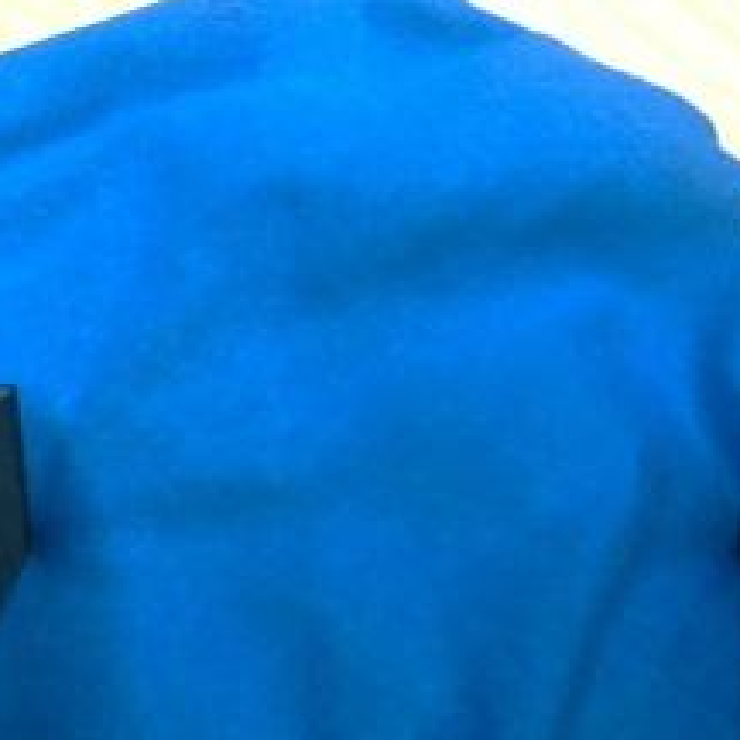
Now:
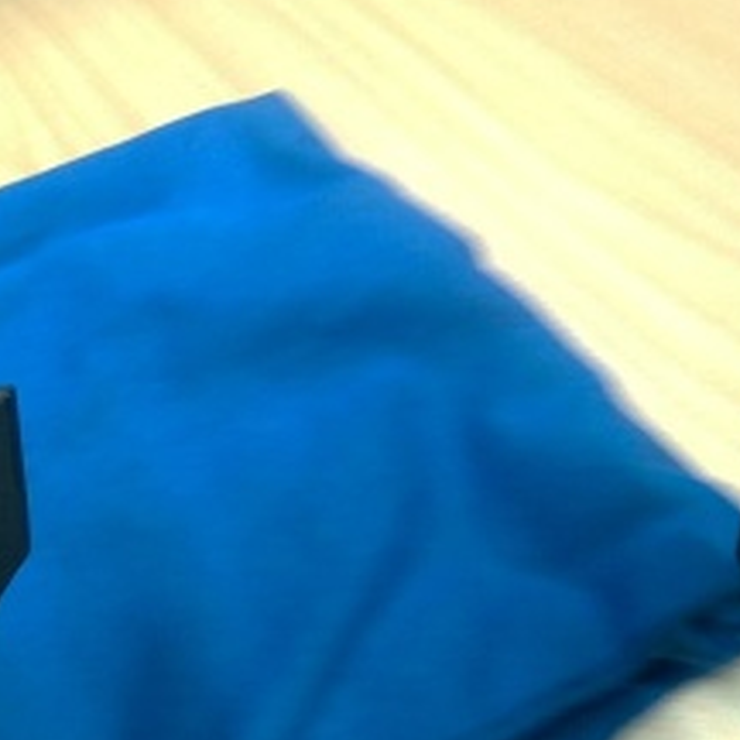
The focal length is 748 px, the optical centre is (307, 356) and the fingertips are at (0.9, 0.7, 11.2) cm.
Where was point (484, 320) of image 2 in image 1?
[716, 223]
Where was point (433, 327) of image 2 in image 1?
[637, 228]
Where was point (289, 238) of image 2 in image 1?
[436, 109]
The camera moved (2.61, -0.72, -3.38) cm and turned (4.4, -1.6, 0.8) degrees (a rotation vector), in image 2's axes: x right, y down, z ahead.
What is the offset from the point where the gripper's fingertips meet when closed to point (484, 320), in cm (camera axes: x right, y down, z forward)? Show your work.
Match in image 1: (716, 223)
Lens distortion: small
Corrected for the turn = (716, 223) rotated by (-4.4, 1.6, -0.8) degrees = (737, 274)
Shift in x = 737 − 484 = 253 px
Pixels from centre = 737 − 307 = 430 px
Depth = (focal length × move right − pixels from centre × move ahead) ÷ shift = (748 × 2.61 − 430 × (-3.38)) ÷ 253 = (1952.28 − (-1453.4)) ÷ 253 = 3405.68 ÷ 253 = 13.5 cm
Right of the camera = (x − centre x) × depth ÷ focal length = (484 − 307) × 13.5 ÷ 748 = 3.2 cm
Down from the camera = (y − centre y) × depth ÷ focal length = (320 − 356) × 13.5 ÷ 748 = -0.6 cm
From the fingertips = (right, down, depth) − fingertips = (3.2, -0.6, 13.5) − (0.9, 0.7, 11.2) = (2.3, -1.3, 2.3) cm
Between the fingers? no
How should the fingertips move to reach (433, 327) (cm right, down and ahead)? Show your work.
Match in image 1: (637, 228)
Lens distortion: small
Corrected for the turn = (637, 228) rotated by (-4.4, 1.6, -0.8) degrees = (657, 280)
Shift in x = 657 − 433 = 224 px
Pixels from centre = 657 − 307 = 350 px
Depth = (focal length × move right − pixels from centre × move ahead) ÷ shift = (748 × 2.61 − 350 × (-3.38)) ÷ 224 = (1952.28 − (-1183)) ÷ 224 = 3135.28 ÷ 224 = 14.0 cm
Right of the camera = (x − centre x) × depth ÷ focal length = (433 − 307) × 14.0 ÷ 748 = 2.4 cm
Down from the camera = (y − centre y) × depth ÷ focal length = (327 − 356) × 14.0 ÷ 748 = -0.5 cm
From the fingertips = (right, down, depth) − fingertips = (2.4, -0.5, 14.0) − (0.9, 0.7, 11.2) = (1.5, -1.2, 2.8) cm
Between the fingers? no
